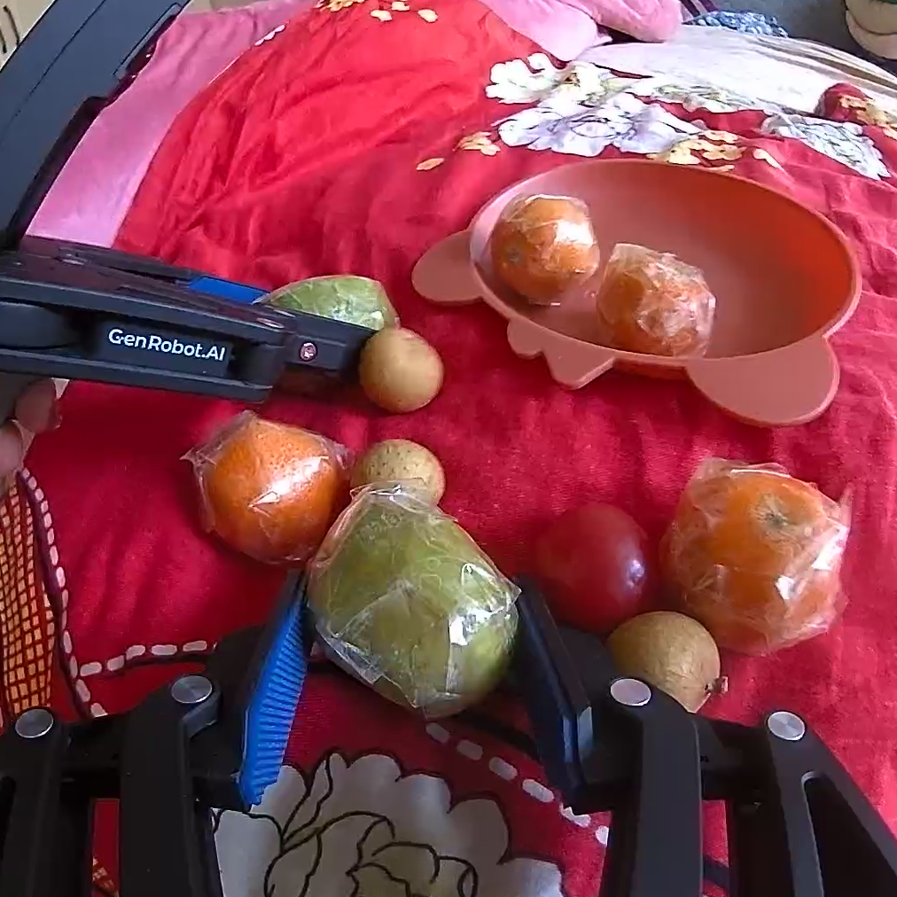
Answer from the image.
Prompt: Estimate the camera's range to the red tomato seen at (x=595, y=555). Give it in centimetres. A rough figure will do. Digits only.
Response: 11

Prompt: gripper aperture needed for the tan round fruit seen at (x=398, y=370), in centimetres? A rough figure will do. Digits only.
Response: 3

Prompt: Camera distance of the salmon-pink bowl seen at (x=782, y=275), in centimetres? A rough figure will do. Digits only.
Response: 17

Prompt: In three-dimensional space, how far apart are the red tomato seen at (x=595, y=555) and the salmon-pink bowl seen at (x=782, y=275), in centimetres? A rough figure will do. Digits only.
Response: 15

